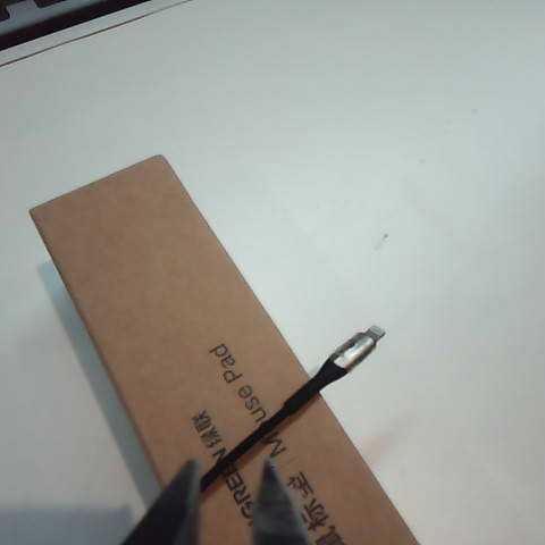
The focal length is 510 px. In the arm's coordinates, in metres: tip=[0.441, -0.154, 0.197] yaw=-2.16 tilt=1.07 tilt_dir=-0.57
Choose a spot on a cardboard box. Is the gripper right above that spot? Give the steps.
Cardboard box: pixel (201, 366)
Spot straight below the gripper: (256, 535)
Gap right in the image ≈ -0.023 m
Gap up in the image ≈ 0.057 m
Image right, in the arm's axes = (cos(yaw), sin(yaw)) = (cos(-2.16), sin(-2.16)) = (-0.556, -0.831)
Image up, in the arm's axes = (-sin(yaw), cos(yaw)) = (0.831, -0.556)
Move = gap right × image right + gap up × image up = -0.023 × (-0.556, -0.831) + 0.057 × (0.831, -0.556) = (0.060, -0.013) m
Goal = tip + move = (0.441, -0.154) + (0.060, -0.013) = (0.501, -0.167) m
Length of the move = √(0.060² + (-0.013)²) = 0.061 m
Lined up (within 0.02 m)? 0.061 ≥ 0.02, so no
